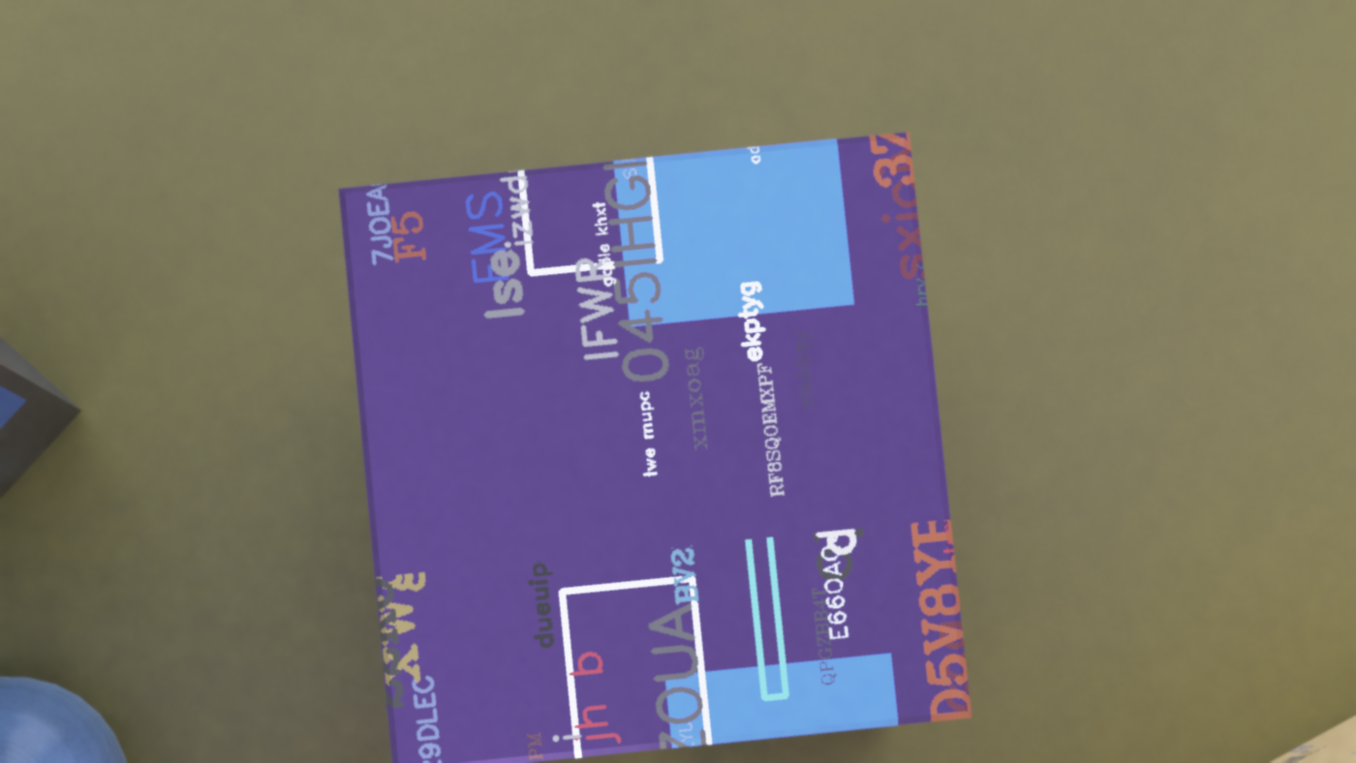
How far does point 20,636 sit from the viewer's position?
2.155 feet

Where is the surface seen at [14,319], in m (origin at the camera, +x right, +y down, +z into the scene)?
(-0.110, -0.010, 0.662)

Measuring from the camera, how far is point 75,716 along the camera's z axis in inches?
24.74

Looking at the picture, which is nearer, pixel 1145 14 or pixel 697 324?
pixel 697 324

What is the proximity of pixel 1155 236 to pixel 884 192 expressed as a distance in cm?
19.0

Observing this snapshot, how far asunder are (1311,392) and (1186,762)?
65mm

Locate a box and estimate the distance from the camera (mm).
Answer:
[653,453], 478 mm

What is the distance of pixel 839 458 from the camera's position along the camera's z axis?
478 mm

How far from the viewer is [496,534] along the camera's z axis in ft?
1.565

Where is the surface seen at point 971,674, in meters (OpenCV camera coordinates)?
(0.048, 0.048, 0.657)

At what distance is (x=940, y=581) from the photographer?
0.477 meters

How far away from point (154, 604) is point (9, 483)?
31mm

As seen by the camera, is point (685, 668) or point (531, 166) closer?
point (685, 668)

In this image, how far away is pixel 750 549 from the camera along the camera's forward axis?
477mm

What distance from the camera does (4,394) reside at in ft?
1.961

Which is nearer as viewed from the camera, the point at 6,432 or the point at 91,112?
the point at 6,432

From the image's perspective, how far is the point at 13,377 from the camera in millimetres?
594

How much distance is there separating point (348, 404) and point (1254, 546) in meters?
0.152
